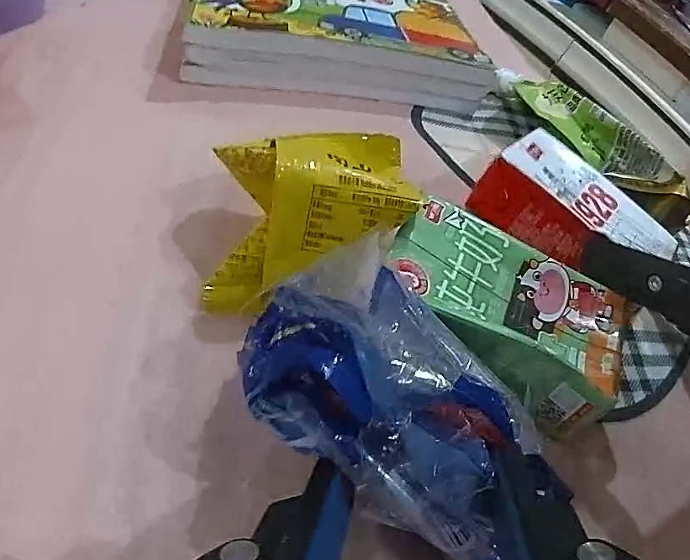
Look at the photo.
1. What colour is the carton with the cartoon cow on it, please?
The carton with the cartoon cow is mostly green.
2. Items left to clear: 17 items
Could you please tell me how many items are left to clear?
17 items
3. depth check: the spot at (645,557) vs the spot at (4,481), which is farther
the spot at (645,557)
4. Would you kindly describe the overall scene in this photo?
A gripper reaches in from the bottom of the view towards crumpled clear and blue plastic on a pale pink surface. Around it are a folded wrapper, drink-style cartons and a pouch, with a checked item partly underneath. A thick book or stack of books with a colourful illustrated cover lies at the top.
5. Work out how far the spot at (527,54) is from the spot @ (391,397).
130.4 centimetres
6. I'm checking: the spot at (101,366) further than 20 centimetres from the camera?
no
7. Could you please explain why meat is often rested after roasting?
Resting lets the juices settle and redistribute, so less is lost when the meat is carved.
8. The spot @ (391,397) is how far from the camera?
10.6 centimetres
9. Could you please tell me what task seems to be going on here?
Picking up empty packaging
